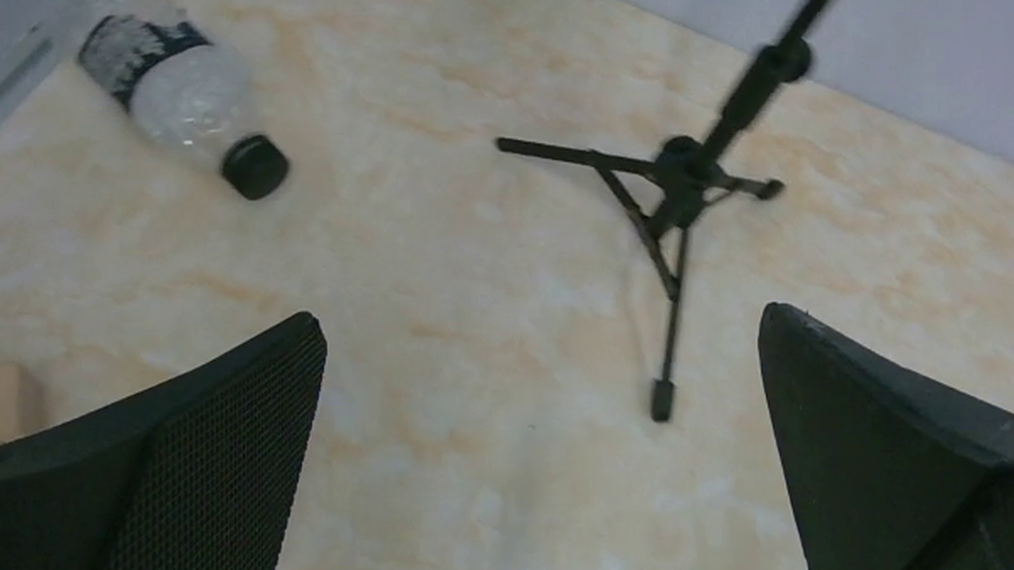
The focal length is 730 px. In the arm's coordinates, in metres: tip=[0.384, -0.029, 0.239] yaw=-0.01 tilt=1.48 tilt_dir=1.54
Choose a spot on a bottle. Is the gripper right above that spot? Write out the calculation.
Bottle: at (176, 80)
Spot straight below the gripper: (410, 544)
Offset right in the picture ≈ -0.142 m
Offset up in the picture ≈ 0.192 m
Picture right, in the arm's axes = (cos(yaw), sin(yaw)) = (cos(-0.01), sin(-0.01)) = (1.000, -0.010)
Picture up, in the arm's axes = (-sin(yaw), cos(yaw)) = (0.010, 1.000)
Move = offset right × picture right + offset up × picture up = -0.142 × (1.000, -0.010) + 0.192 × (0.010, 1.000) = (-0.140, 0.193) m
Goal = tip + move = (0.384, -0.029) + (-0.140, 0.193) = (0.244, 0.164) m
Distance to move = √((-0.140)² + 0.193²) = 0.238 m
Lined up (within 0.02 m)? 0.238 ≥ 0.02, so no
